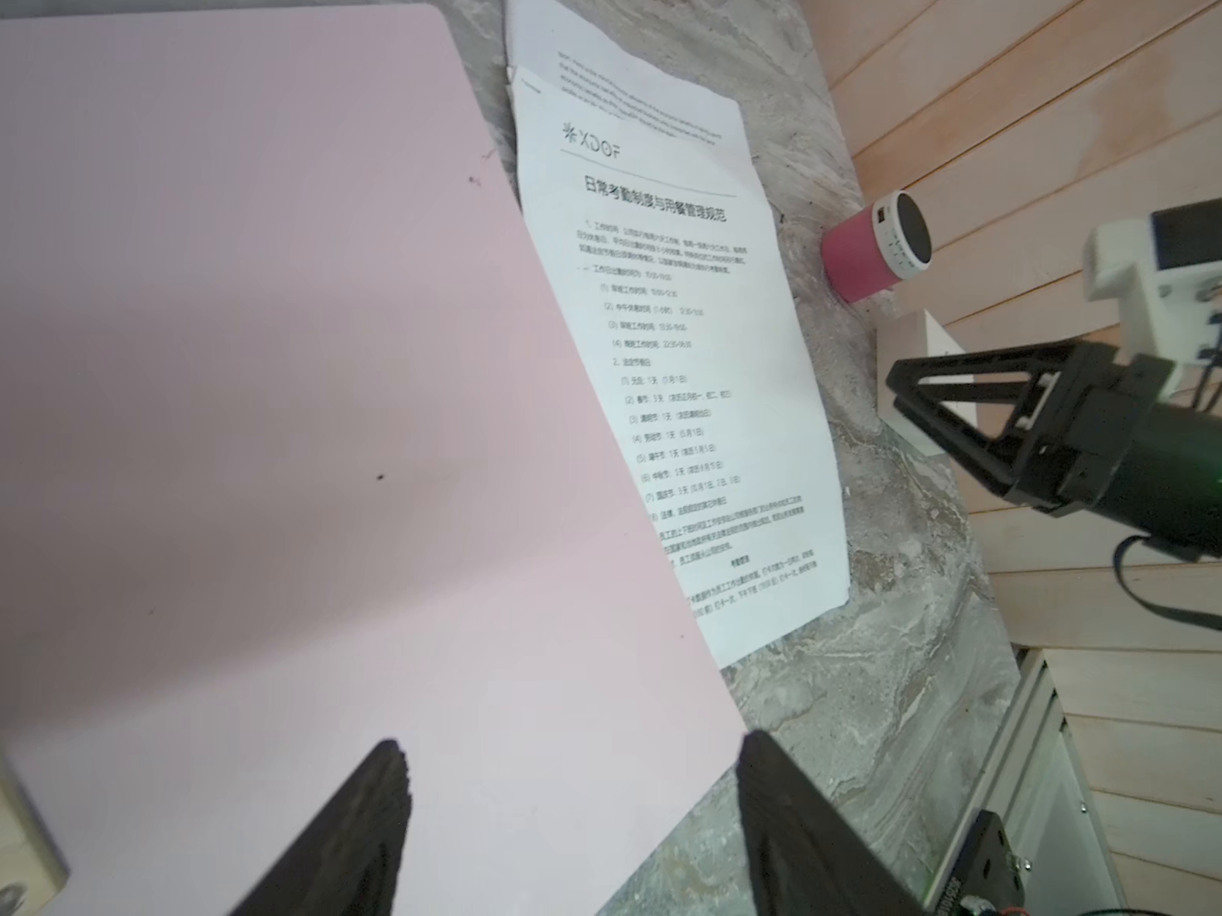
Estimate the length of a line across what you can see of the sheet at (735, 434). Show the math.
True size ~ 31.4 cm
Edge pixels: (607, 114), (810, 619)
Size in the image = sqrt((810 - 607)**2 + (619 - 114)**2) = 544 px
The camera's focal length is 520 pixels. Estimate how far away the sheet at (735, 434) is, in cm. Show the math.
Depth = focal length * true size / size in the image = 520 * 31.4 / 544 = 30.0 cm
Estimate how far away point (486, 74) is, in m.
0.263
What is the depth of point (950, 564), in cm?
45.8
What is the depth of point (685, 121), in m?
0.353
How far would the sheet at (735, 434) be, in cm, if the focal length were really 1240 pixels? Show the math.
Depth = focal length * true size / size in the image = 1240 * 31.4 / 544 = 71.6 cm
